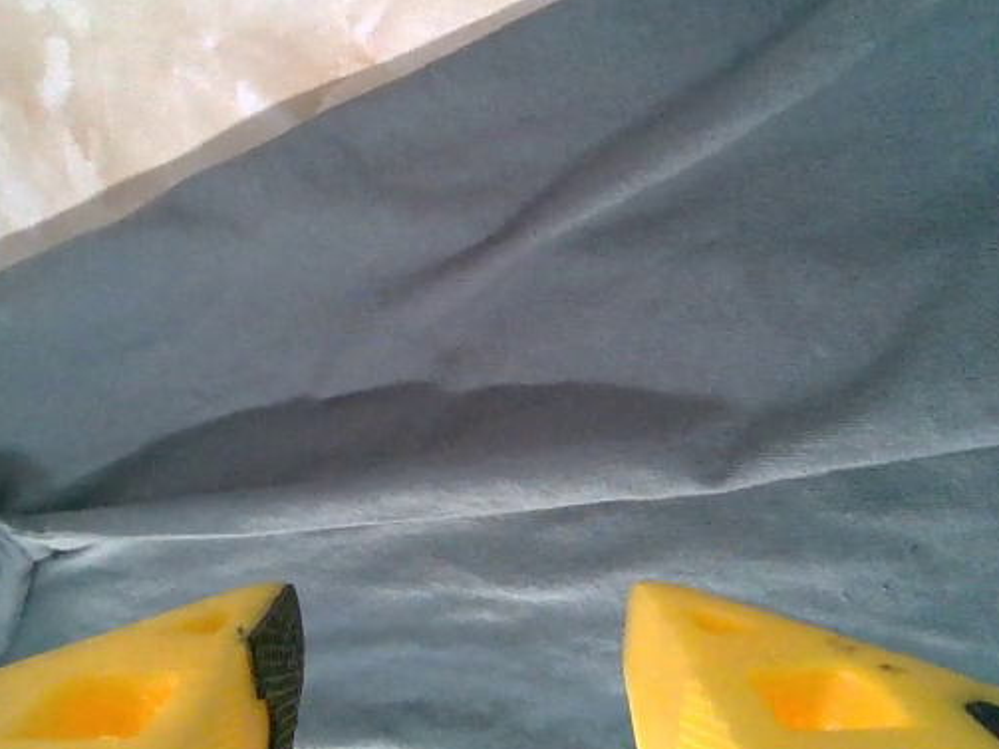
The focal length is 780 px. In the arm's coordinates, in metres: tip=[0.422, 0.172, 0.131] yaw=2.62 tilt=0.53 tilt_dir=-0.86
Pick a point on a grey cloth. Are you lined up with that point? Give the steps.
Grey cloth: at (692, 283)
Spot straight below the gripper: (686, 352)
Offset right in the picture ≈ 0.000 m
Offset up in the picture ≈ 0.017 m
Picture right, in the arm's axes = (cos(yaw), sin(yaw)) = (cos(2.62), sin(2.62)) = (-0.867, 0.498)
Picture up, in the arm's axes = (-sin(yaw), cos(yaw)) = (-0.498, -0.867)
Move = offset right × picture right + offset up × picture up = 0.000 × (-0.867, 0.498) + 0.017 × (-0.498, -0.867) = (-0.008, -0.015) m
Target = tip + move = (0.422, 0.172) + (-0.008, -0.015) = (0.414, 0.157) m
Distance to move = √((-0.008)² + (-0.015)²) = 0.017 m
Lined up (within 0.02 m)? 0.017 < 0.02, so yes
